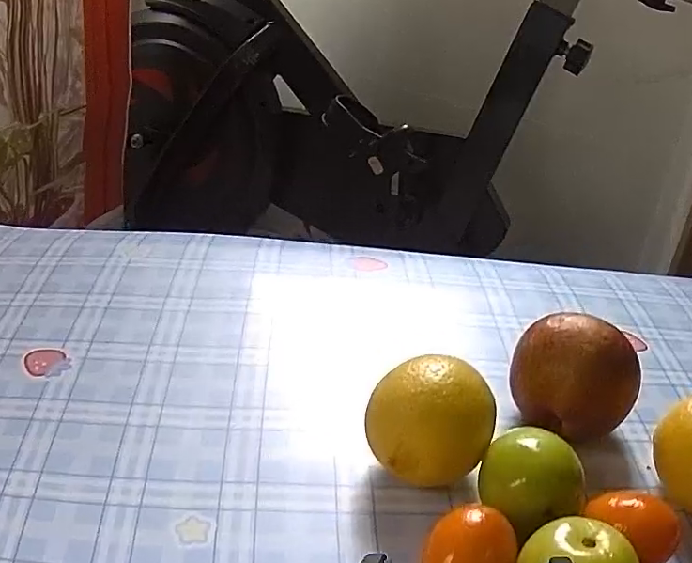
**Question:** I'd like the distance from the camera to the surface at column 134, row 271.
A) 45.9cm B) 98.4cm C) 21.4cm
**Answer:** A

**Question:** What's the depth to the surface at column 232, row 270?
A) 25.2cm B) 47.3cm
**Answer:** B

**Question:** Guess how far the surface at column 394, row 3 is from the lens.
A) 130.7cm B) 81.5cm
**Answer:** A

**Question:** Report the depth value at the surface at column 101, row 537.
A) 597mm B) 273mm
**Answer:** B

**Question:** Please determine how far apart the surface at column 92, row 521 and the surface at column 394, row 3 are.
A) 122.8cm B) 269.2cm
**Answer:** A

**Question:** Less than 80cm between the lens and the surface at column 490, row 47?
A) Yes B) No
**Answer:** B

